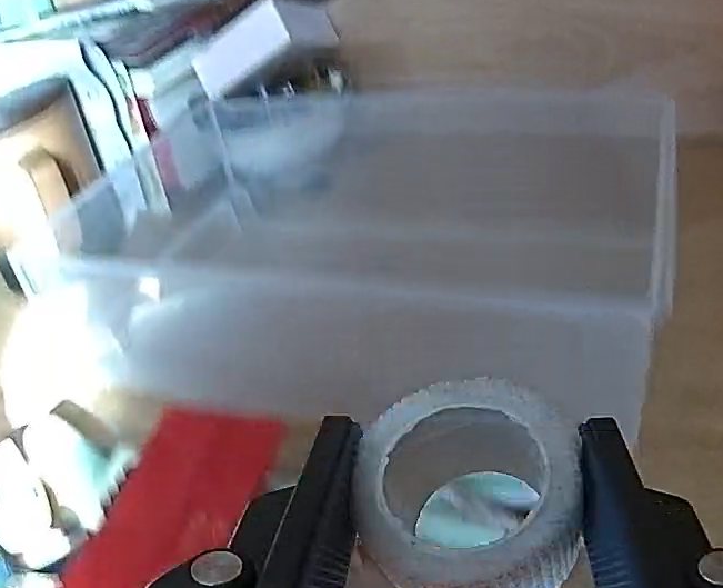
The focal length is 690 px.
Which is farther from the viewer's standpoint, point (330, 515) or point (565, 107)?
point (565, 107)

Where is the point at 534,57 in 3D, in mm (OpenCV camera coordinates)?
(108, -151, 410)

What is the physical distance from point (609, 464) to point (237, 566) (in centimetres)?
5.5

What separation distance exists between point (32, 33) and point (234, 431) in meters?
0.34

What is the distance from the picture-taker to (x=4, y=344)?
36.6 cm

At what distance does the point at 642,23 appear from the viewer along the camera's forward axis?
37.0 centimetres

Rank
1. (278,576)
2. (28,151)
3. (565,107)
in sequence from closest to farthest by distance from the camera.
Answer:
(278,576), (565,107), (28,151)

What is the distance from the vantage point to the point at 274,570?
7.8 cm

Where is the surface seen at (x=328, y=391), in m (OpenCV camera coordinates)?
(-0.012, 0.035, 0.245)

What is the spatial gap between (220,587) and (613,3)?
15.72 inches

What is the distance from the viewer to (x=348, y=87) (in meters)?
0.42

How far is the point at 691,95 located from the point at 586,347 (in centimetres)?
28.1

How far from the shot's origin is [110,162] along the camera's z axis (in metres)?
0.43

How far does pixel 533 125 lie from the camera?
12.17 inches

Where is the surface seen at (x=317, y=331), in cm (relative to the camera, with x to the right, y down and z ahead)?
(-1.4, 1.2, 22.3)

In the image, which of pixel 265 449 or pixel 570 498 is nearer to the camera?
pixel 570 498

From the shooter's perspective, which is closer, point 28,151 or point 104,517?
point 104,517

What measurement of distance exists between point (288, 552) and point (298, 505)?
0.036ft

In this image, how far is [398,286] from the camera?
20.0cm

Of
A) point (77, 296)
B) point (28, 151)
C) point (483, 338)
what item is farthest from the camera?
point (28, 151)

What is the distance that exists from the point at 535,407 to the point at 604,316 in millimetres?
71

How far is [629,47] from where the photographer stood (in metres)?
0.38

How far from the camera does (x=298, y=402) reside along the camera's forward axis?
0.26 meters
